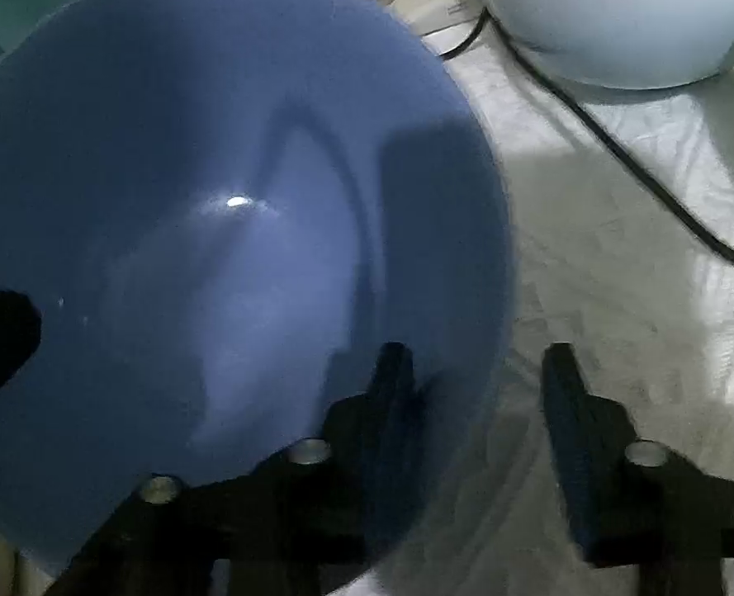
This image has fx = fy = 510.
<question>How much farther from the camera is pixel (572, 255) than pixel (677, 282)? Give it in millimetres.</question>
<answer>24 mm.</answer>
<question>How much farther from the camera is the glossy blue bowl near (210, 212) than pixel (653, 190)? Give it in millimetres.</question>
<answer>32 mm.</answer>
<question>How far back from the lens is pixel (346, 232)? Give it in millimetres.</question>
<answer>150 mm.</answer>
